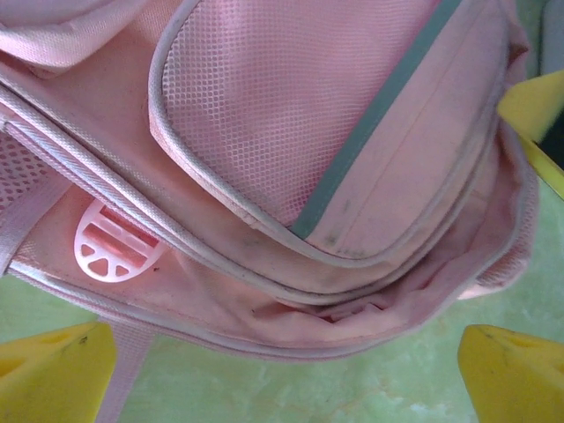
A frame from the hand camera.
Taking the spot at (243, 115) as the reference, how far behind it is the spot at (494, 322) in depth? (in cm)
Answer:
about 14.3 cm
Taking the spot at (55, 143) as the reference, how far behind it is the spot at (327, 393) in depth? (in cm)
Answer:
about 8.4 cm
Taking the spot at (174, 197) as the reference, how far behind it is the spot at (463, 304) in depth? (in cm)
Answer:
about 13.1 cm
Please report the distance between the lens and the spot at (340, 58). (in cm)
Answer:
about 16.0 cm
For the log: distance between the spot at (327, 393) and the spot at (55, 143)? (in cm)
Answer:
about 18.6 cm
